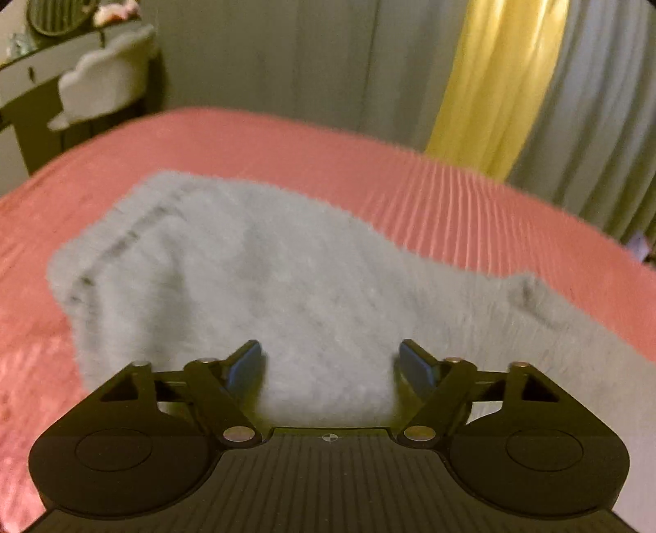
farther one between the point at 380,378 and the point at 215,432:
The point at 380,378
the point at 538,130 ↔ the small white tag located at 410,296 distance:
Not in frame
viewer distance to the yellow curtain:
70.0cm
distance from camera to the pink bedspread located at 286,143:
42.1cm
